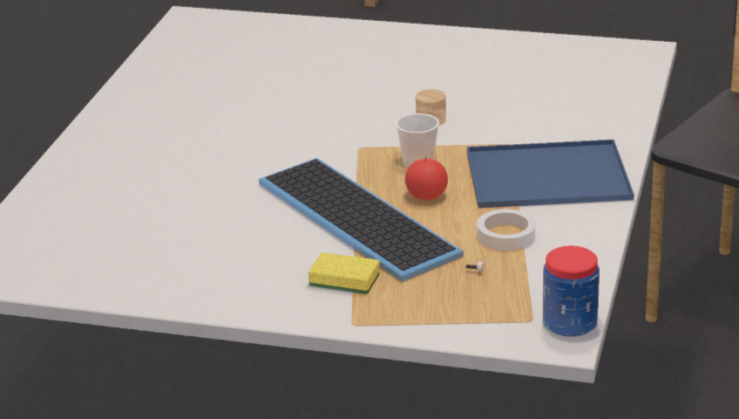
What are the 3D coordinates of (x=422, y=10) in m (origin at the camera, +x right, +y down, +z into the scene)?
(0.177, -0.667, 6.015)

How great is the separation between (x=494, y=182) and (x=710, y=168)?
3.143 ft

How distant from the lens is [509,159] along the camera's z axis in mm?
3308

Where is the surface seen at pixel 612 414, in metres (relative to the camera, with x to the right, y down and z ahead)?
(0.543, 0.457, 4.001)

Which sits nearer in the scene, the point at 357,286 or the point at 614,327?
the point at 357,286

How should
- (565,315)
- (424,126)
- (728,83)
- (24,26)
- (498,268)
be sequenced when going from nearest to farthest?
(565,315)
(498,268)
(424,126)
(728,83)
(24,26)

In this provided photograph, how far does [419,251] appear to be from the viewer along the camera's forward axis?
300.3cm

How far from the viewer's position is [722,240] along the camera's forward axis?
14.983ft

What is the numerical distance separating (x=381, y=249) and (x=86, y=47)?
3.040 meters

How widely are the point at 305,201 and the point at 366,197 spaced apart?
0.355 feet

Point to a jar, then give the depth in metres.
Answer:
[571, 291], 2.750 metres

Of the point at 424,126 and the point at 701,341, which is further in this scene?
the point at 701,341

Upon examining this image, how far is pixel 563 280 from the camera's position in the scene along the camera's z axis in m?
2.748

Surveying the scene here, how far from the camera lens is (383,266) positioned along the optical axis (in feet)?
9.792

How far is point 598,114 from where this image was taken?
11.370 ft

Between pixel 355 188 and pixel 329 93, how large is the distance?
1.419 feet

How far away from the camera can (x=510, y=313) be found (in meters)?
2.858

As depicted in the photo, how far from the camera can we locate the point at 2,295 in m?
2.959
